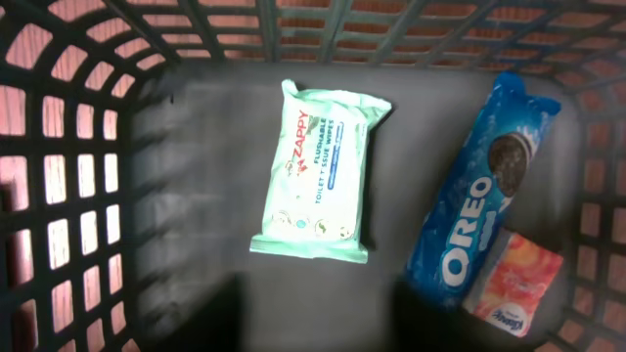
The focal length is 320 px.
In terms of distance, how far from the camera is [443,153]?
0.839ft

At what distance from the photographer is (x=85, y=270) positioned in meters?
0.19

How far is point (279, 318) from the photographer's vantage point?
0.845 feet

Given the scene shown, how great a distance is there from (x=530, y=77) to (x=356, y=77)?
136 mm

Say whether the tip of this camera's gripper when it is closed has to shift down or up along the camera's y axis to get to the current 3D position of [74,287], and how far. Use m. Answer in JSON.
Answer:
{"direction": "down", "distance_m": 0.031}

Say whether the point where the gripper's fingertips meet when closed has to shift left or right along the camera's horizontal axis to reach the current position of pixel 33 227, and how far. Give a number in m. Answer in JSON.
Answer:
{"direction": "left", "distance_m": 0.139}

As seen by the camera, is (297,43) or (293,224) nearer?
(297,43)

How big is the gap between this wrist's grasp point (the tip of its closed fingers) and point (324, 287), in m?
0.17

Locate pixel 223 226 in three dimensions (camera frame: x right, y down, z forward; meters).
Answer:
(-0.072, 0.039, 0.249)

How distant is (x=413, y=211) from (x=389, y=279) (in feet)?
0.19

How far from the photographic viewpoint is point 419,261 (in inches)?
9.87

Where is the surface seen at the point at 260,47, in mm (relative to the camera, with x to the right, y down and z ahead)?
(-35, -83, 204)

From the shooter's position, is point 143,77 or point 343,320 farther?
point 343,320

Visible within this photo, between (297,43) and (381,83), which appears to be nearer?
(297,43)

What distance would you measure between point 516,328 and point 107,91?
1.098 ft

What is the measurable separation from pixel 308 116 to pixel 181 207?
12.0cm

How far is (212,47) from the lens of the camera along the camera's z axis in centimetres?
20.5

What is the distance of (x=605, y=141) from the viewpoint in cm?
24.0

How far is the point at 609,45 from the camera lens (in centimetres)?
19.0

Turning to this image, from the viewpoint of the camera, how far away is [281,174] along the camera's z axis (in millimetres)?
229

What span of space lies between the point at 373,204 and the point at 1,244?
22.0 centimetres

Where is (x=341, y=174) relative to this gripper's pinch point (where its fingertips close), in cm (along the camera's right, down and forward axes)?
(2.0, -3.5, 13.2)

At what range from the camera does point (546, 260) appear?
0.24 meters

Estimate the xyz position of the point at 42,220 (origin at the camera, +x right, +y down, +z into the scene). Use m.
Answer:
(-0.139, 0.022, 0.160)

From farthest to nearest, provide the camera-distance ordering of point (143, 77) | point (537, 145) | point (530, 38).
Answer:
point (537, 145)
point (143, 77)
point (530, 38)

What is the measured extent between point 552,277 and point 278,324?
0.22 metres

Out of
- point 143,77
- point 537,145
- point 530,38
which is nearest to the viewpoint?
point 530,38
